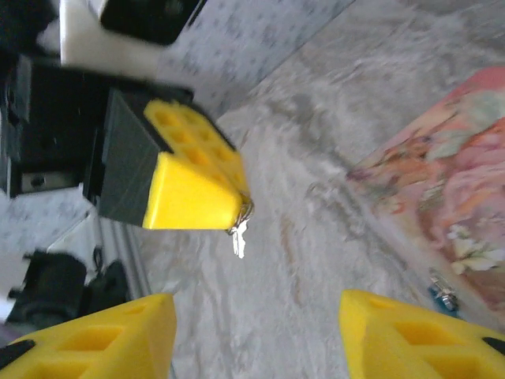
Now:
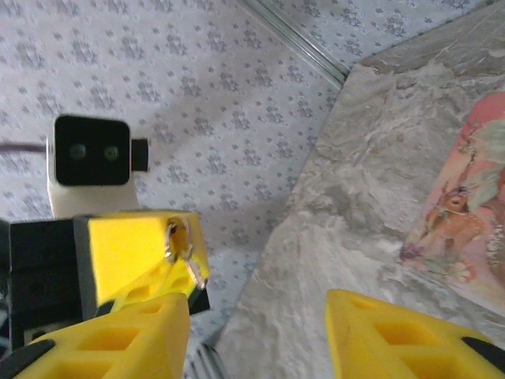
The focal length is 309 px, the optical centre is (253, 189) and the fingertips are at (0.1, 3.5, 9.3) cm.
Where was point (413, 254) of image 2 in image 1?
[360, 177]
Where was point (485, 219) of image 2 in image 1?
[434, 170]
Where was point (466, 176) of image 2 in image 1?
[439, 130]
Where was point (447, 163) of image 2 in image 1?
[428, 112]
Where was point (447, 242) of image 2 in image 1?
[393, 177]
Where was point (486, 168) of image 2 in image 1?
[458, 129]
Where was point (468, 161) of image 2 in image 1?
[447, 118]
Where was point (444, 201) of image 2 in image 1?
[408, 144]
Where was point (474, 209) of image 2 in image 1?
[430, 160]
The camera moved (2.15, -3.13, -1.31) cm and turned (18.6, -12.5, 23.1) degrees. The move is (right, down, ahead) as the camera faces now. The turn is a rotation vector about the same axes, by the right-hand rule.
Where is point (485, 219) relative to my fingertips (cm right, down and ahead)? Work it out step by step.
In image 1: (434, 170)
Lens distortion: small
Without the rotation = (434, 170) rotated by (-18.6, 12.5, -23.1) degrees = (530, 177)
Shift in x = 530 - 485 = 45 px
Pixels from centre = 530 - 253 = 277 px
Depth = (focal length · move right - pixels from centre · move ahead) / shift = (309 · 2.15 - 277 · (-1.31)) / 45 = (664.35 - (-362.87)) / 45 = 1027.22 / 45 = 22.8 cm
Right of the camera ≈ 17.3 cm
Down from the camera ≈ 2.2 cm
Offset = (right, down, depth) - fingertips = (17.3, 2.2, 22.8) - (0.1, 3.5, 9.3) = (17.2, -1.3, 13.5) cm
If I closed now, would that point be between the fingertips? no
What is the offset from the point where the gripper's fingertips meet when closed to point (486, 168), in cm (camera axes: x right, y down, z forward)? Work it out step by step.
In image 1: (458, 129)
Lens distortion: small
Without the rotation = (458, 129) rotated by (-18.6, 12.5, -23.1) degrees = (528, 127)
Shift in x = 528 - 486 = 42 px
Pixels from centre = 528 - 253 = 275 px
Depth = (focal length · move right - pixels from centre · move ahead) / shift = (309 · 2.15 - 275 · (-1.31)) / 42 = (664.35 - (-360.25)) / 42 = 1024.6 / 42 = 24.4 cm
Right of the camera ≈ 18.7 cm
Down from the camera ≈ -1.7 cm
Offset = (right, down, depth) - fingertips = (18.7, -1.7, 24.4) - (0.1, 3.5, 9.3) = (18.6, -5.2, 15.1) cm
If I closed now, would that point be between the fingertips? no
